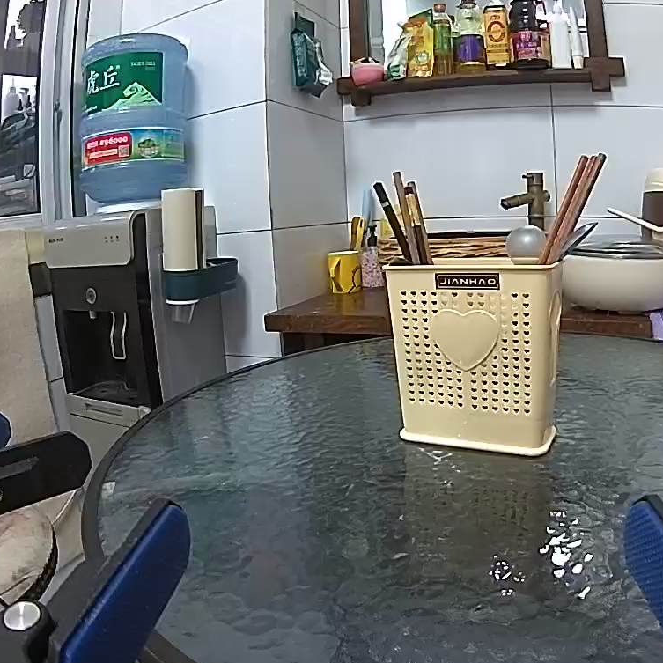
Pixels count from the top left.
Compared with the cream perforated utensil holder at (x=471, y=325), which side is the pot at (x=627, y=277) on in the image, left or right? right
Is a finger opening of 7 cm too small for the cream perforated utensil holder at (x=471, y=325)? yes
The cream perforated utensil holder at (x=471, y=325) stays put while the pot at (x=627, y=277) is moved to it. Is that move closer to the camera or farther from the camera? closer
